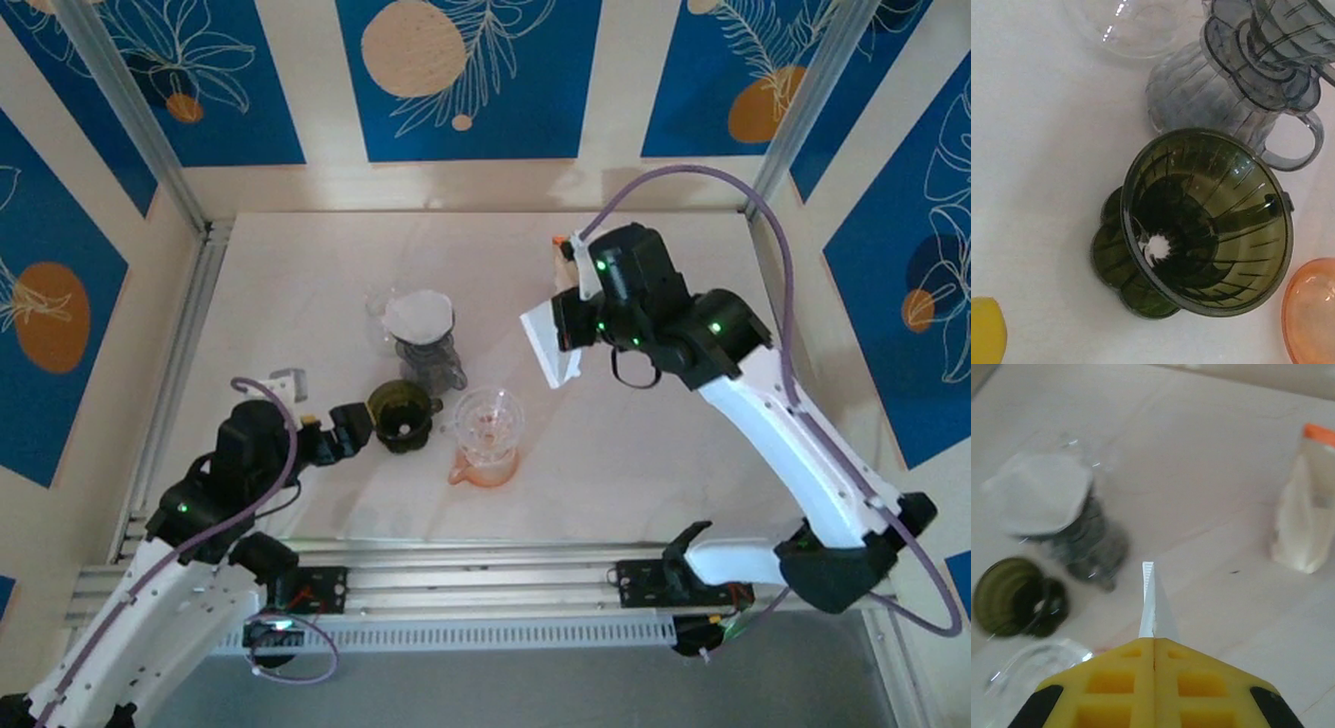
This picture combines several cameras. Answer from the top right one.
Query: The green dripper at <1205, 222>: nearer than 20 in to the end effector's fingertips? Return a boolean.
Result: True
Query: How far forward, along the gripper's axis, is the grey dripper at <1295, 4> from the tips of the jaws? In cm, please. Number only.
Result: 14.0
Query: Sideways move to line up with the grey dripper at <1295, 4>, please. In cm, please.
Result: right 4.0
